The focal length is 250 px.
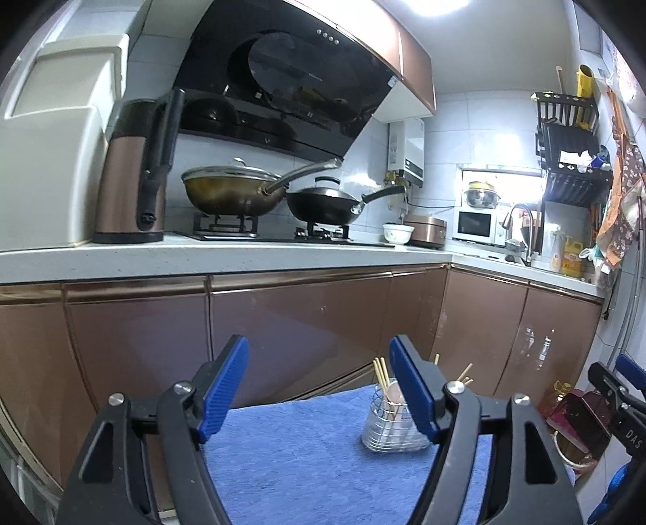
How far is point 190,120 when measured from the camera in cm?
67.1

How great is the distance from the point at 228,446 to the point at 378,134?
68.69 inches

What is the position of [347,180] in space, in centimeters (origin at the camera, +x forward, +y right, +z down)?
(133.5, 15.5, -51.6)

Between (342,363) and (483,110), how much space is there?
1.99 metres

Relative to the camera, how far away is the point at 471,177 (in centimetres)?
149.6

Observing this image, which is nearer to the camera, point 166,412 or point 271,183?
point 166,412

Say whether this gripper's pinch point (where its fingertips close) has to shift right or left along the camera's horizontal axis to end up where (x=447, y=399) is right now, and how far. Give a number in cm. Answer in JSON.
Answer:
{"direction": "right", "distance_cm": 4.6}

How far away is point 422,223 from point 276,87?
1.22m

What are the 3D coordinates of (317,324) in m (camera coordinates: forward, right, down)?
(0.570, -0.006, 0.124)

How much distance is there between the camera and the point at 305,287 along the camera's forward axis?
20.60 inches

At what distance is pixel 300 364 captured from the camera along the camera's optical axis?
1.836ft

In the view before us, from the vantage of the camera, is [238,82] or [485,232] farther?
[485,232]

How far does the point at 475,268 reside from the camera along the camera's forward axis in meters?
1.04

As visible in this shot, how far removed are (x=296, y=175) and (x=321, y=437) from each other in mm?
553

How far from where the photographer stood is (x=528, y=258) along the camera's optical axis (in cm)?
107.2

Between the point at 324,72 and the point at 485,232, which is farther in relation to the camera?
the point at 485,232

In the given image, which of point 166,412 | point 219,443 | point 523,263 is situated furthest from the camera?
point 523,263

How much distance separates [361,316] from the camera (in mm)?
686

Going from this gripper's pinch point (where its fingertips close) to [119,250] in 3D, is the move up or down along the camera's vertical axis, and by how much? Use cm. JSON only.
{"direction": "up", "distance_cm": 6.5}

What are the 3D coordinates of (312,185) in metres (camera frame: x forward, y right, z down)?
(1.155, -0.034, -0.421)

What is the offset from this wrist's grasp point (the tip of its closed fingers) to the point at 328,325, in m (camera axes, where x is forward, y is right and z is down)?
(0.467, 0.021, 0.097)

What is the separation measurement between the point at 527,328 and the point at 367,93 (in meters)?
1.28

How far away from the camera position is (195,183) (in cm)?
55.1

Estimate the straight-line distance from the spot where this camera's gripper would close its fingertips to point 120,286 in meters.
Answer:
0.33

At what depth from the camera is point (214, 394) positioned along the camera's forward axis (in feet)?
0.25

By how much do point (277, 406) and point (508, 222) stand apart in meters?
1.42

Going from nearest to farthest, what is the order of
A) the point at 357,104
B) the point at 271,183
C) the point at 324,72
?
1. the point at 271,183
2. the point at 324,72
3. the point at 357,104
